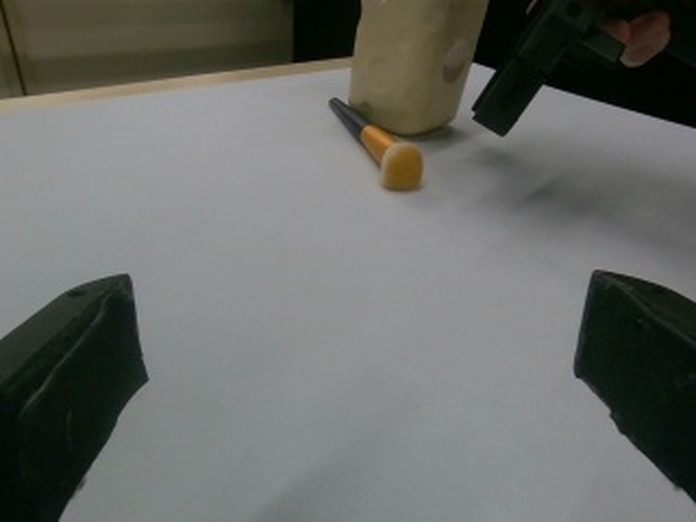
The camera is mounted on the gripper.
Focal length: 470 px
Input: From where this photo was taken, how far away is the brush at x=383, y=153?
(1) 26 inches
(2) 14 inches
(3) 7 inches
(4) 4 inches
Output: 2
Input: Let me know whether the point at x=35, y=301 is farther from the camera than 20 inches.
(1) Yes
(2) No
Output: 2
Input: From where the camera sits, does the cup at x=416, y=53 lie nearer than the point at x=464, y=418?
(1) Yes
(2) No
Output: 2
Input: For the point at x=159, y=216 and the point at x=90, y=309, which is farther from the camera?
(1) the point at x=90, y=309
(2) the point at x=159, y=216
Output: 2
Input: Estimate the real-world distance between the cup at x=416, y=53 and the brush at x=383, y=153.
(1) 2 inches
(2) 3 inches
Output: 2
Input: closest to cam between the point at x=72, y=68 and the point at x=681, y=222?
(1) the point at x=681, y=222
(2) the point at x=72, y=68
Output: 1
